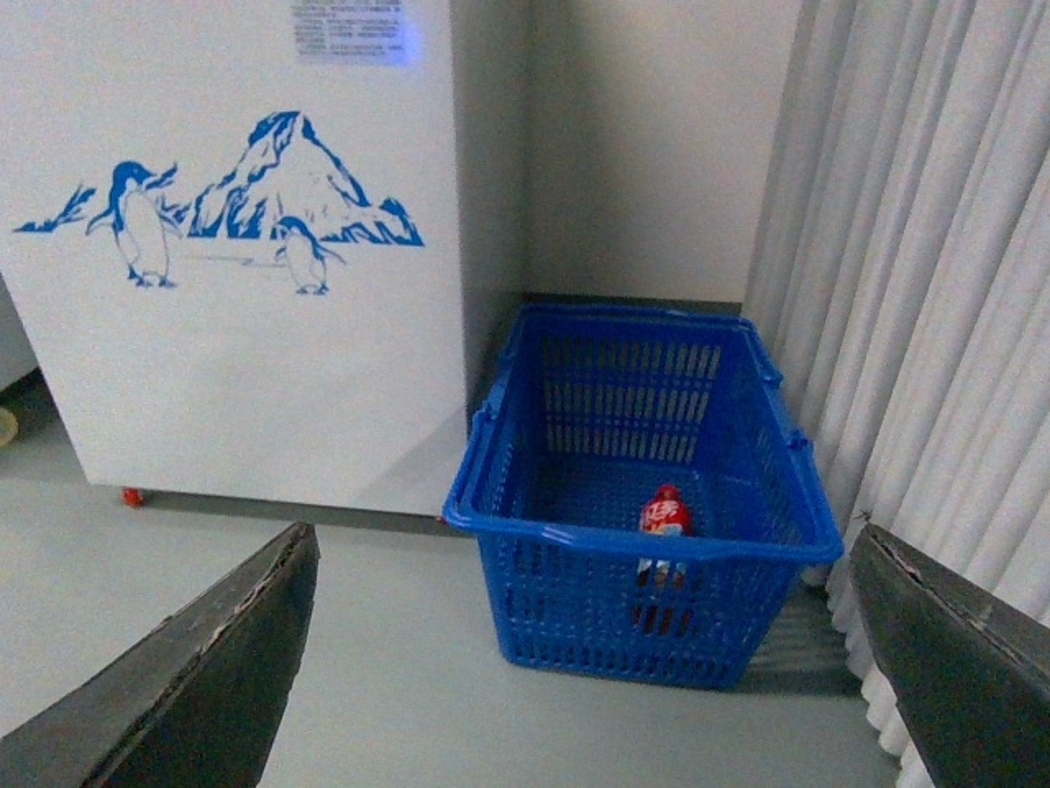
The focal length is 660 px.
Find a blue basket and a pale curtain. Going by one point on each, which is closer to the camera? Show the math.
Blue basket: at (558, 609), depth ~ 66.2 cm
Pale curtain: at (935, 296), depth ~ 54.0 cm
Compare the depths: 54.0 < 66.2
Closer: pale curtain
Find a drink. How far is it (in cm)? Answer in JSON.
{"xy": [660, 517], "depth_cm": 81.8}
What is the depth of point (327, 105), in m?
0.582
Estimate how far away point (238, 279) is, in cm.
68.9
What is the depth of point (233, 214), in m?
0.642
